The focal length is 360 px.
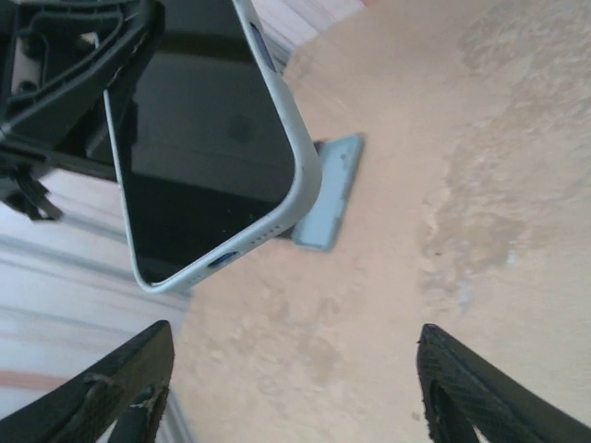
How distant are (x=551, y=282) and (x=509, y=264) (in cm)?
2.9

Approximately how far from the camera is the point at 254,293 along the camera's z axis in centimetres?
52.4

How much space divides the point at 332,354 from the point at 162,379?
0.958 feet

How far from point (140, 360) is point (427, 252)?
277 mm

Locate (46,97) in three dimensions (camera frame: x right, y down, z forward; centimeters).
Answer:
(-10.2, -5.0, 14.9)

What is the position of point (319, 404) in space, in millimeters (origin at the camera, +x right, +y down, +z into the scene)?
(25, 177, 345)

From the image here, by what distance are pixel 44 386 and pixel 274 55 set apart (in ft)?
2.614

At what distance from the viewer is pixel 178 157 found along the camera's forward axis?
4.64 inches

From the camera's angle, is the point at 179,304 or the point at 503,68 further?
the point at 179,304

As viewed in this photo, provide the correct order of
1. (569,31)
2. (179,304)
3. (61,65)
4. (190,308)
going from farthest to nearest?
(179,304)
(190,308)
(569,31)
(61,65)

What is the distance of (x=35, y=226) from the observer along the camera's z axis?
632 millimetres

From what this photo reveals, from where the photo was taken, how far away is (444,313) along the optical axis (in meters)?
0.279

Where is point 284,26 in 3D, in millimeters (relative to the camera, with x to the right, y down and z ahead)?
(-17, -379, 710)

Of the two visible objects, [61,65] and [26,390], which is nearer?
[61,65]

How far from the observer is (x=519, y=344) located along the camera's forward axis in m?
0.230

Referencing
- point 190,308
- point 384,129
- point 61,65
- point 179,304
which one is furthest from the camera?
point 179,304

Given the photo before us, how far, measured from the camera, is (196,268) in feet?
0.342

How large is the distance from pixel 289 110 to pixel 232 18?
0.136 ft

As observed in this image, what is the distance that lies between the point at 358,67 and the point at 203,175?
0.478 meters

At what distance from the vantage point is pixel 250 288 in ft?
1.763

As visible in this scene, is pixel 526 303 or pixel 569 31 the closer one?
pixel 526 303

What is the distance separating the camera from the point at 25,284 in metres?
0.634

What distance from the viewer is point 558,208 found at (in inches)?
9.52
